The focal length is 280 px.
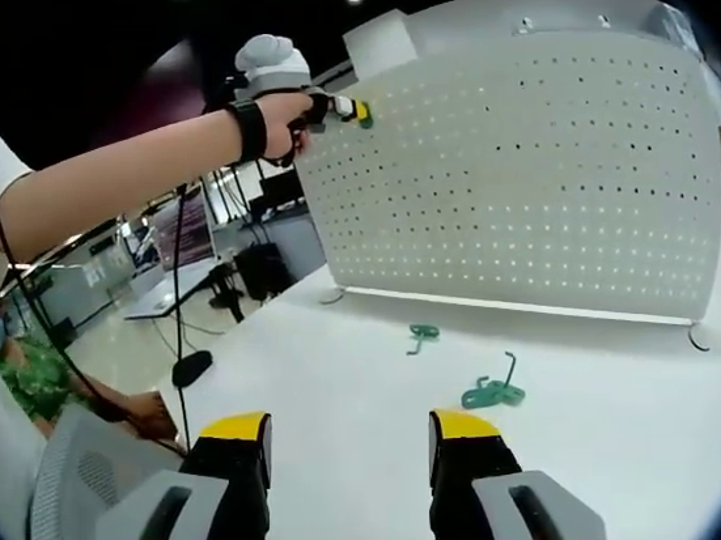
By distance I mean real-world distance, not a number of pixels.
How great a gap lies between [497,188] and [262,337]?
1.559ft

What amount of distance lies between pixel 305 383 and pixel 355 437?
12.5cm

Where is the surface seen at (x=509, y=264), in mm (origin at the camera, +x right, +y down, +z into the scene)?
(208, -10, 347)

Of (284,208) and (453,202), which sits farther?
(284,208)

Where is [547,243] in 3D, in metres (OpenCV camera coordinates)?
(0.242, -0.037, 0.299)

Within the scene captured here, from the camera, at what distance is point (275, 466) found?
230 millimetres

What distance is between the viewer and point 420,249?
1.412 feet

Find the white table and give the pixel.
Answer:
[607, 459]

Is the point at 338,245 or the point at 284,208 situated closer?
the point at 338,245

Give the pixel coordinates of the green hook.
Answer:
(367,119)

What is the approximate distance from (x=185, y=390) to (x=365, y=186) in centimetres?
47.8

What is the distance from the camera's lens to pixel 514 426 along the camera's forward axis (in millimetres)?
203

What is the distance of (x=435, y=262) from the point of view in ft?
1.396

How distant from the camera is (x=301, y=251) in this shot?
248.9cm

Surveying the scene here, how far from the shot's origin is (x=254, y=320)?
1.915 ft

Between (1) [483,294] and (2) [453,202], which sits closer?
(2) [453,202]

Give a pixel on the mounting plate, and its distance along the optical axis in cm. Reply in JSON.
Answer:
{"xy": [542, 171], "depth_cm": 26.5}

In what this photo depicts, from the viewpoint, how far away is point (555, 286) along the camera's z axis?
313 millimetres

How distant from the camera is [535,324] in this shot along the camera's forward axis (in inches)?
12.60

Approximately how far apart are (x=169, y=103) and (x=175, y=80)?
14.35 inches
